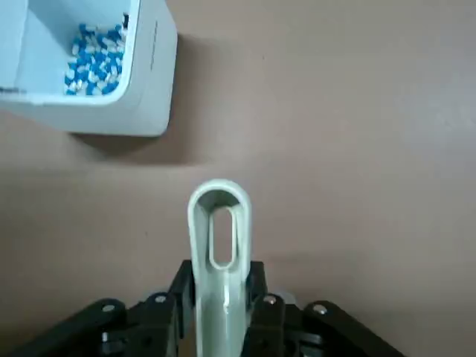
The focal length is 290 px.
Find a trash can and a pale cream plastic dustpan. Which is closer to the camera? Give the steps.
Trash can: at (39, 29), depth ≈ 30.0 cm
Pale cream plastic dustpan: at (220, 284), depth ≈ 15.0 cm
Compare the depths: 15.0 < 30.0
Answer: pale cream plastic dustpan
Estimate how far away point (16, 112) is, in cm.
25.7
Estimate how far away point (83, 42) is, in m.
0.355
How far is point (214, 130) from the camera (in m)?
0.341
